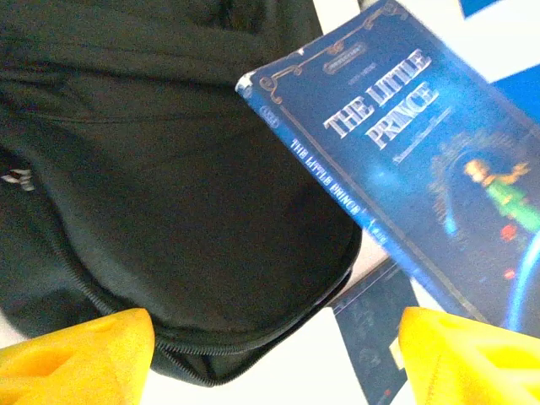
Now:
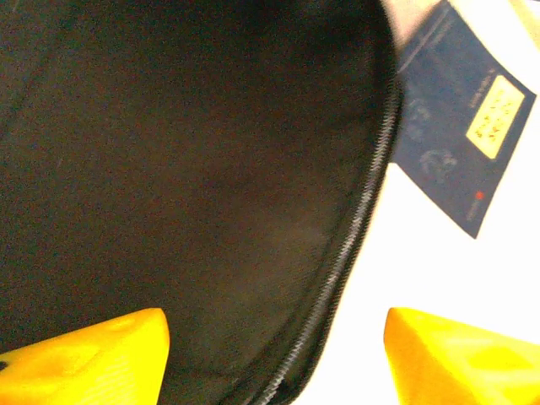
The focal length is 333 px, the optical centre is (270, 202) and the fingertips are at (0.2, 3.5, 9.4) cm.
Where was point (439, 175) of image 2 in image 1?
[367, 367]
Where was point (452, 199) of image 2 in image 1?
[370, 388]
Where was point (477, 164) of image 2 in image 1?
[390, 370]
